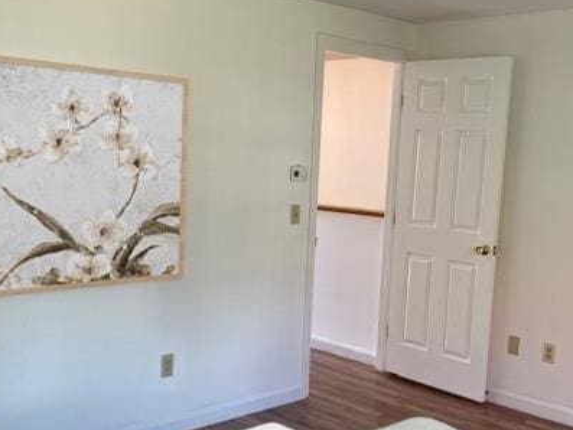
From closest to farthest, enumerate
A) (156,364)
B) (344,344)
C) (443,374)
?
(156,364) < (443,374) < (344,344)

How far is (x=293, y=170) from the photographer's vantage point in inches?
162

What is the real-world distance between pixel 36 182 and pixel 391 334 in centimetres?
251

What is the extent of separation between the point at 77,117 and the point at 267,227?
3.93ft

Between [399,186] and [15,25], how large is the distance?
8.14 feet

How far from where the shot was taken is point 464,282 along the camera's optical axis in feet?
14.2

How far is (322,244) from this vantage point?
546 centimetres

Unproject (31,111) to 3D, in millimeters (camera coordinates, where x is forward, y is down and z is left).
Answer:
(3097, -406, 1008)

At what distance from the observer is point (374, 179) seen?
16.9 ft

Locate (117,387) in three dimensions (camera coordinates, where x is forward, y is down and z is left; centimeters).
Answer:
(350, 79, 77)

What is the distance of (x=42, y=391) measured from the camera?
3.23 m

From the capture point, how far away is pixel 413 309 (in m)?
4.63

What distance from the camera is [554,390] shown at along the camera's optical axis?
408 cm

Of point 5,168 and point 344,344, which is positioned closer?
point 5,168

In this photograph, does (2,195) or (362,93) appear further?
(362,93)

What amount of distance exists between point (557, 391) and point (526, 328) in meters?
0.39

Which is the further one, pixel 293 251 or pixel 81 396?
pixel 293 251

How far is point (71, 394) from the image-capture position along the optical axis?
3334 millimetres

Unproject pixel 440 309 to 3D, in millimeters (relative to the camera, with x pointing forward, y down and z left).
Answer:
(4467, 565, -924)

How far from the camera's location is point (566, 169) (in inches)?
158

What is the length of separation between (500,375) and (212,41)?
2470 mm

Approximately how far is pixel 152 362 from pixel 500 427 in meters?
1.87

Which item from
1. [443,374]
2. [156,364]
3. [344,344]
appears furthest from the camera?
[344,344]
